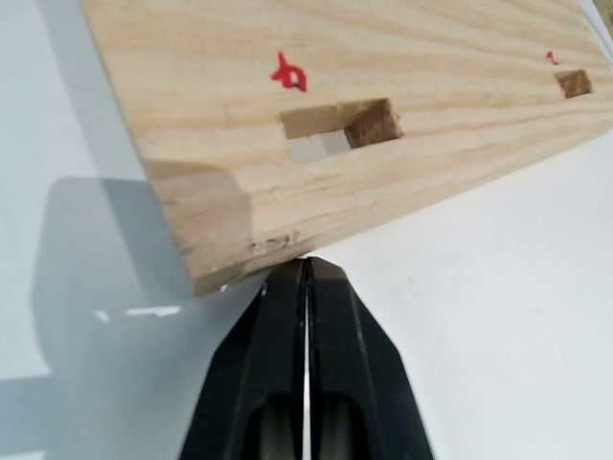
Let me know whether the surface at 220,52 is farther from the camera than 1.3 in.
yep
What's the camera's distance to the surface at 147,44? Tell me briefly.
Along the camera's viewing axis, the surface at 147,44 is 0.071 m out.
